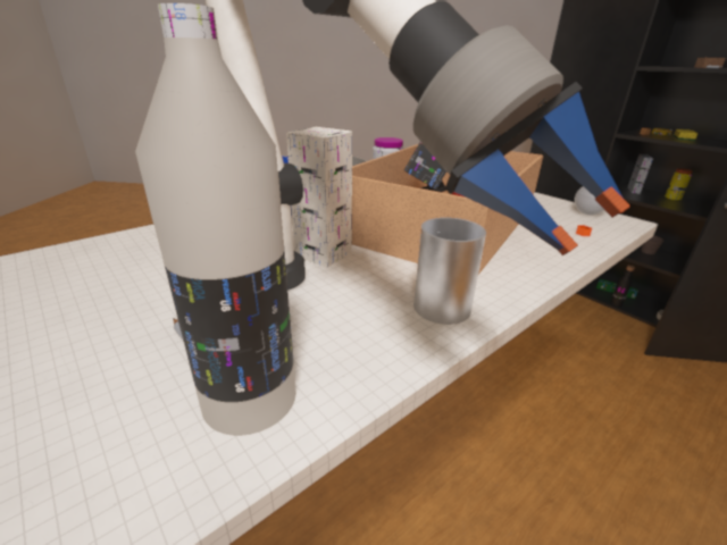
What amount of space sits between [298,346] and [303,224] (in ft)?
0.732

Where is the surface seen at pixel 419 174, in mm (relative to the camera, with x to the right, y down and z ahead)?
(97, -170, 673)

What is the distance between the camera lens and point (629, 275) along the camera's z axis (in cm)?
203.1

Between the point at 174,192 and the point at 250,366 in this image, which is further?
the point at 250,366

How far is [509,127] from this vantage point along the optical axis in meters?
0.221

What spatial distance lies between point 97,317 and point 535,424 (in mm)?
1441

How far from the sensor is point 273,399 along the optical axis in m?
0.332

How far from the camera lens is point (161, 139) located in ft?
0.740

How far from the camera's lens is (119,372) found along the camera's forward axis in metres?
0.398

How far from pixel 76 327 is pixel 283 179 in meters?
0.302

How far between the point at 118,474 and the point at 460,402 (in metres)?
1.383

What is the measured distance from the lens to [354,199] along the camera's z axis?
2.110 feet

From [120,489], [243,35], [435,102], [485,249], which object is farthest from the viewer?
[485,249]

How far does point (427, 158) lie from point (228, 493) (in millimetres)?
560

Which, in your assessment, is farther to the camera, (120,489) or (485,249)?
(485,249)

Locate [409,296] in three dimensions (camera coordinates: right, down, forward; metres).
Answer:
(0.064, 0.034, 0.539)

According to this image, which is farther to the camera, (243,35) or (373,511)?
(373,511)

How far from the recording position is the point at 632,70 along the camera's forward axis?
1745mm

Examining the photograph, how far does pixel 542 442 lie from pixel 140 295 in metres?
1.370

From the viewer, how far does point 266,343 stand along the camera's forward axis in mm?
303

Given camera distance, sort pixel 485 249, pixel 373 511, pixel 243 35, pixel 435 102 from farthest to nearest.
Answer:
1. pixel 373 511
2. pixel 485 249
3. pixel 243 35
4. pixel 435 102

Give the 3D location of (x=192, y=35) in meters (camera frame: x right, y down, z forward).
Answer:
(-0.096, -0.134, 0.220)

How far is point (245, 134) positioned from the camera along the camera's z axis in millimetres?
239
